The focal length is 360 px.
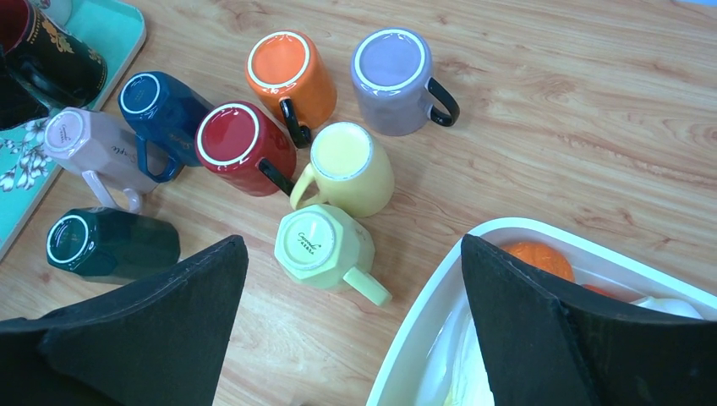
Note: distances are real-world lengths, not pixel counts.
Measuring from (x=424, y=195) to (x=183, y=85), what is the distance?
0.294 meters

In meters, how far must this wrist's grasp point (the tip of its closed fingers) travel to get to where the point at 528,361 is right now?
0.080

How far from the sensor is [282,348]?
39.4 cm

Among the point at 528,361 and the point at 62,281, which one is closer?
the point at 528,361

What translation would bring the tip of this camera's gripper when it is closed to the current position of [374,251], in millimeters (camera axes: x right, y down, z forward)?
(27, 37, 247)

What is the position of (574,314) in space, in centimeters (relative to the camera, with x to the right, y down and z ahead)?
(4.4, 2.3, 7.2)

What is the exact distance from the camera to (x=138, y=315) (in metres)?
0.076

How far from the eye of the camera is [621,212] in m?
0.366

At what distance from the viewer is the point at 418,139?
1.394 feet

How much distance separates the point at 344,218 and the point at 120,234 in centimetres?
23.8

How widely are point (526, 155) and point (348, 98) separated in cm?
21.9

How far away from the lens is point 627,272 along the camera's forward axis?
28.6 centimetres

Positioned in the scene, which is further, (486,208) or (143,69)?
(143,69)

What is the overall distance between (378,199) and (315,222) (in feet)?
0.315

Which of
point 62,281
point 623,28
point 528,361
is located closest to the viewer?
point 528,361

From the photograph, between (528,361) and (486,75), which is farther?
(486,75)

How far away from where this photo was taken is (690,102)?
0.380 meters

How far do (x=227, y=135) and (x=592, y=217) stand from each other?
38.5cm

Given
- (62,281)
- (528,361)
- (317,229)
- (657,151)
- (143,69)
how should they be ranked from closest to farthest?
(528,361) → (317,229) → (657,151) → (62,281) → (143,69)

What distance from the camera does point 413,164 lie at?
0.419 m

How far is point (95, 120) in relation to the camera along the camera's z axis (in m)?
0.389

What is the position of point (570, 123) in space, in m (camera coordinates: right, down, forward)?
(0.237, -0.085, 0.397)

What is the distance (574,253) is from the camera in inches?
12.00

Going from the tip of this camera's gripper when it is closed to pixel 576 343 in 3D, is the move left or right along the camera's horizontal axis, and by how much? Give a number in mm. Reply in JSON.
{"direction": "right", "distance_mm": 50}

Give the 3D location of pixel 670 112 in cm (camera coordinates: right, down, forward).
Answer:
(33.5, -9.5, 38.2)

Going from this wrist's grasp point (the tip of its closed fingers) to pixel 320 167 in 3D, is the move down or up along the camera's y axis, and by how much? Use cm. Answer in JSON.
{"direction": "up", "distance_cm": 4.8}

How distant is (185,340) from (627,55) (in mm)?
510
